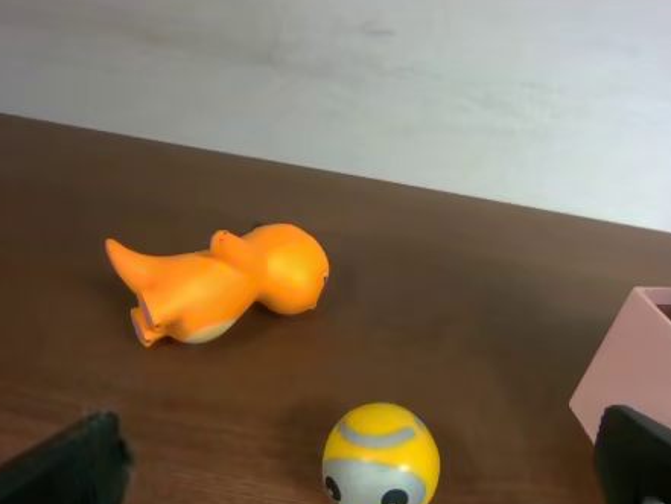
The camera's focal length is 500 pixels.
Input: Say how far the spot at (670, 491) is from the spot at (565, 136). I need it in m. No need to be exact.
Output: 0.57 m
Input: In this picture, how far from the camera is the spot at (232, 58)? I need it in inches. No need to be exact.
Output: 23 in
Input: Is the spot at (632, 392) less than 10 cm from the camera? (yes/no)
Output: no
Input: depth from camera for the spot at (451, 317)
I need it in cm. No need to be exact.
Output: 40 cm
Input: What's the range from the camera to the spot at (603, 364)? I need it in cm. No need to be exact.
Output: 29 cm
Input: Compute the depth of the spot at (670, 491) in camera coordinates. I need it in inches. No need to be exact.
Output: 3 in
